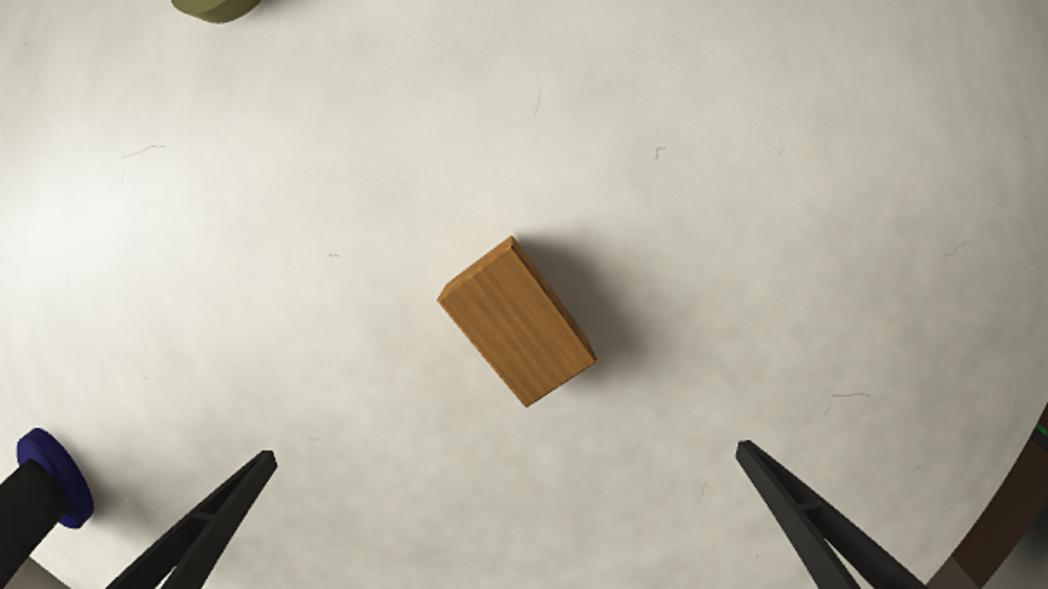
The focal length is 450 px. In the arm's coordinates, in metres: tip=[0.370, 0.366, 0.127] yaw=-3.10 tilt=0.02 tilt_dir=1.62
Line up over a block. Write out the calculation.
Block: pixel (517, 323)
Going straight down, the gripper lands at: (506, 333)
Error right in the picture ~ 0.004 m
Error up in the picture ~ 0.004 m
Picture right, in the arm's axes = (cos(yaw), sin(yaw)) = (cos(-3.10), sin(-3.10)) = (-0.999, -0.042)
Picture up, in the arm's axes = (-sin(yaw), cos(yaw)) = (0.042, -0.999)
Move = error right * picture right + error up * picture up = 0.004 * (-0.999, -0.042) + 0.004 * (0.042, -0.999) = (-0.004, -0.004) m
Goal = tip + move = (0.370, 0.366) + (-0.004, -0.004) = (0.366, 0.362) m
Distance to move = sqrt((-0.004)**2 + (-0.004)**2) = 0.006 m
Already lined up (within 0.02 m)? 0.006 < 0.02, so yes
